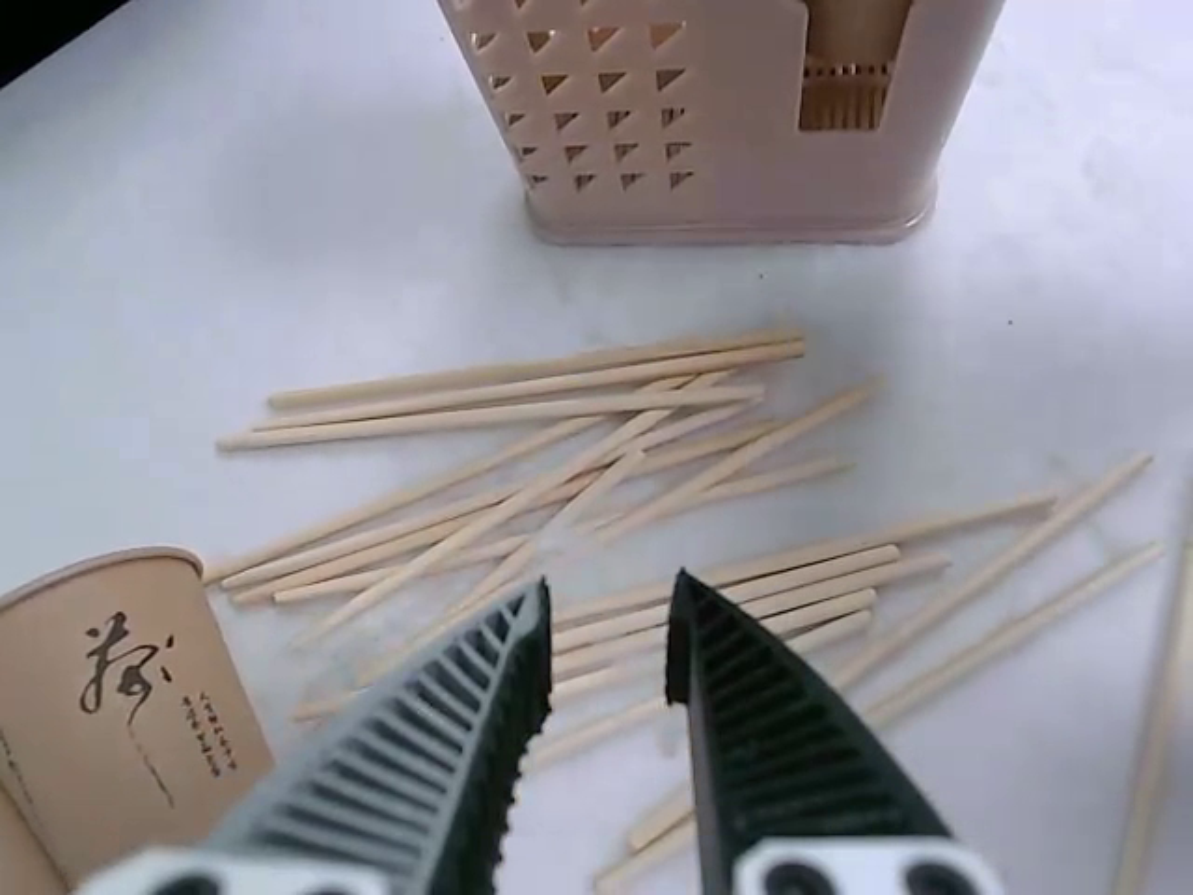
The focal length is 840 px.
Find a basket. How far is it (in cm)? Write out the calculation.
Location: (709, 112)
Opposite edges: (494, 123), (953, 123)
Size in pixels = 953 - 494 = 459 px
True size ≈ 13.2 cm
Depth = focal length * true size / size in pixels = 840 * 13.2 / 459 = 24.2 cm
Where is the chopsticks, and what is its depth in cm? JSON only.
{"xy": [562, 468], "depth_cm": 28.6}
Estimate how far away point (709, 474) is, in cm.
27.9
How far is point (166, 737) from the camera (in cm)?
22.4
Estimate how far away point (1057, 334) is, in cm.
27.5
